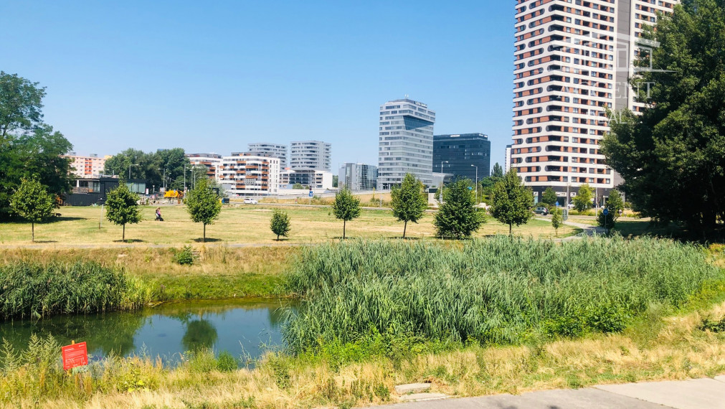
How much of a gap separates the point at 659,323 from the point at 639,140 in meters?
28.2

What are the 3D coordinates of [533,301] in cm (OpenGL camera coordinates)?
(536, -305, -1546)

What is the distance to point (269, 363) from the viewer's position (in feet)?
36.4

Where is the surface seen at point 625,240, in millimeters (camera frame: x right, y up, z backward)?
(14973, -2019, -28000)

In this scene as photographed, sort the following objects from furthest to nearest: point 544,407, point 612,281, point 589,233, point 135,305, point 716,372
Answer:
1. point 589,233
2. point 135,305
3. point 612,281
4. point 716,372
5. point 544,407

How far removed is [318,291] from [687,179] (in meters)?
27.1

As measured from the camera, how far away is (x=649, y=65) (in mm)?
36500

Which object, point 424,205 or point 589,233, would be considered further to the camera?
point 589,233

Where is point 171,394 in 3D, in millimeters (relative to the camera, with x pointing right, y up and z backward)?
(-3500, -3481, -9031)

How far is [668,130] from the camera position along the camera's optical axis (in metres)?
32.6

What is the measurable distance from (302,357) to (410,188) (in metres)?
30.1

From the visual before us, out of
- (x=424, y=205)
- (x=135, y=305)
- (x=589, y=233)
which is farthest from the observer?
(x=589, y=233)

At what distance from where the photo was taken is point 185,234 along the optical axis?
39.8 metres

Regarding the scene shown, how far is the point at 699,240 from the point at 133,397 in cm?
3933

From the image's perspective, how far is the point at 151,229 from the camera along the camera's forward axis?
4262 cm

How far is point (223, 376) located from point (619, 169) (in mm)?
42487

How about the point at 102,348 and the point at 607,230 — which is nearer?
the point at 102,348

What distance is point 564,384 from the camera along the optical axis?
882 centimetres

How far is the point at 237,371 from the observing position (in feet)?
38.8

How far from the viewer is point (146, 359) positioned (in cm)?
1306

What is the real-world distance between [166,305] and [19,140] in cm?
3703

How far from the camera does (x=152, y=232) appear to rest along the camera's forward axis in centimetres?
4078

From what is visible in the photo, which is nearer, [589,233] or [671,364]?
[671,364]
